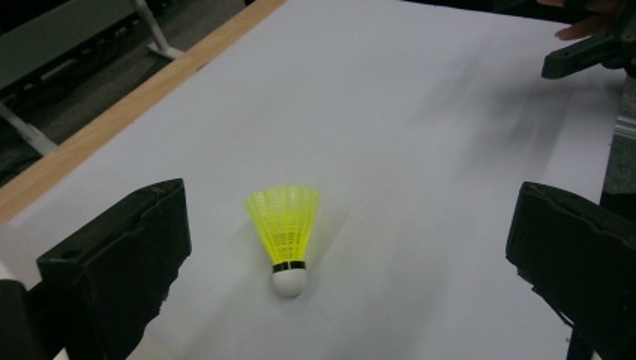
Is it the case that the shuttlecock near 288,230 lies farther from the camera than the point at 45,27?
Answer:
no
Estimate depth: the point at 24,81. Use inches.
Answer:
about 55.5in
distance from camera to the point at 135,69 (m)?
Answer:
about 1.729m
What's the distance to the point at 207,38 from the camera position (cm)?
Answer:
about 55.8cm
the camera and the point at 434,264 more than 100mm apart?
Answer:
yes
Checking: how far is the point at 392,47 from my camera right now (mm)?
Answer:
about 445mm
